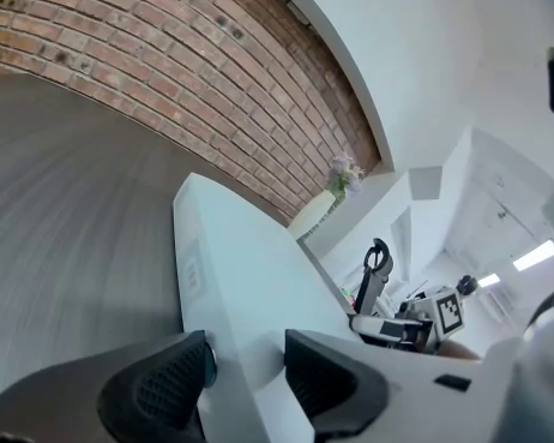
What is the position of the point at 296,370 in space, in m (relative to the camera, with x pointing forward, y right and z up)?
(0.077, 0.013, -0.076)

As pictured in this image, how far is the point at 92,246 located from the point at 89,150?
8.90 inches

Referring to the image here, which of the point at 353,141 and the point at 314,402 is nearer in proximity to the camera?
the point at 314,402

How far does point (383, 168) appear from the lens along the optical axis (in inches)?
46.00

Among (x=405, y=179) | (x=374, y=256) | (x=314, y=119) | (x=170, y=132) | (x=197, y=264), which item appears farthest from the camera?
(x=405, y=179)

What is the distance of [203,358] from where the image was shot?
81 mm

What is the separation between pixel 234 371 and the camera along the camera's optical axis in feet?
0.252

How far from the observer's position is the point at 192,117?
57.6cm

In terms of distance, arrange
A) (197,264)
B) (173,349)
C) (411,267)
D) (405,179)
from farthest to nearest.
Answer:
(411,267) → (405,179) → (197,264) → (173,349)

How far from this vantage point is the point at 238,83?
585 mm

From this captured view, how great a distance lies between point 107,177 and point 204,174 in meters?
0.371

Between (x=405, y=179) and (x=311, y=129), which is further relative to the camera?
(x=405, y=179)

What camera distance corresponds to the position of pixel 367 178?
1219 millimetres

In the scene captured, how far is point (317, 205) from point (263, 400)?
0.625 m

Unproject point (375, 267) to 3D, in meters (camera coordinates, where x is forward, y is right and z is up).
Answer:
(0.825, 0.483, -0.209)

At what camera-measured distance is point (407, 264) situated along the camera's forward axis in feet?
10.003

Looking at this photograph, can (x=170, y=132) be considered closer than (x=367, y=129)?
Yes

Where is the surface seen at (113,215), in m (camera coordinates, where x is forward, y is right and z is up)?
(0.161, -0.189, 0.012)

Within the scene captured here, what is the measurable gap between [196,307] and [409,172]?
1396 millimetres

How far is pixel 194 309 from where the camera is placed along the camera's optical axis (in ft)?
0.349

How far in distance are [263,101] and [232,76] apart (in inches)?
6.13

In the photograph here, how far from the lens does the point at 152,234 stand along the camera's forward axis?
189 mm

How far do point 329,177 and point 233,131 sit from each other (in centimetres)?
40.9
